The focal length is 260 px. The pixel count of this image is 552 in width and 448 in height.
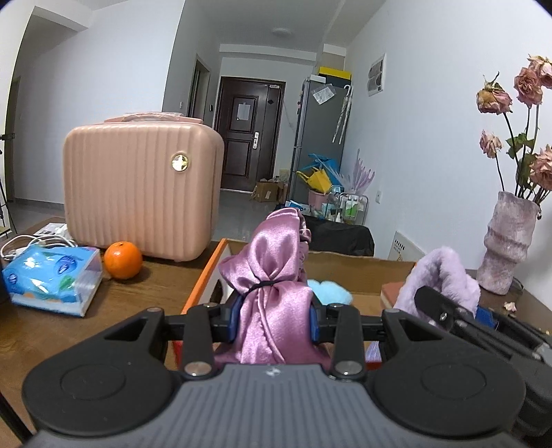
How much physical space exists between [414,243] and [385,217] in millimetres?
405

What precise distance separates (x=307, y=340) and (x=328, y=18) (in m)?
3.393

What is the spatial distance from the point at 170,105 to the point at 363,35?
2.258 meters

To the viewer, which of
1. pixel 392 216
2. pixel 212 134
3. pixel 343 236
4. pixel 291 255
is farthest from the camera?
pixel 392 216

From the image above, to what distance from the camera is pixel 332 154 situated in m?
2.819

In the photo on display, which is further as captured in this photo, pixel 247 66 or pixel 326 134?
pixel 247 66

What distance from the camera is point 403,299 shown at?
18.1cm

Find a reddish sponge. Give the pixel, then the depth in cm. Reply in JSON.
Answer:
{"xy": [392, 291], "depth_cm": 29.6}

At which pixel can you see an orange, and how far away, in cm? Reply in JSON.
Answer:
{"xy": [123, 259], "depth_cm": 33.1}

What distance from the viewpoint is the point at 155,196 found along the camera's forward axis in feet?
1.217

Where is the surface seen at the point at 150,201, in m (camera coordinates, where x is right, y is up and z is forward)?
(-0.195, 0.047, 0.373)

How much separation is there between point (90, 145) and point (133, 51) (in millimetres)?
2664

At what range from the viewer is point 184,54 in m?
2.307

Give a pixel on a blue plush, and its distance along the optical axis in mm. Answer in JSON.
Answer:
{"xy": [329, 293], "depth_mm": 332}

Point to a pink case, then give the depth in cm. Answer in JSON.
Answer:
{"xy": [143, 193], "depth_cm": 36.8}

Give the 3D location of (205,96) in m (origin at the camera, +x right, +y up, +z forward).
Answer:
(-1.055, 2.040, 3.440)

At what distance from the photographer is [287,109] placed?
4.165 metres

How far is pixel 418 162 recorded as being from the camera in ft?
4.042

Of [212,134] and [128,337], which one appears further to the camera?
[212,134]

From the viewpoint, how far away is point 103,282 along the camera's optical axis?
1.062 feet

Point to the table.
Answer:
(45, 331)

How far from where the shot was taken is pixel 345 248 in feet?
3.869

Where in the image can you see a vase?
(507, 241)
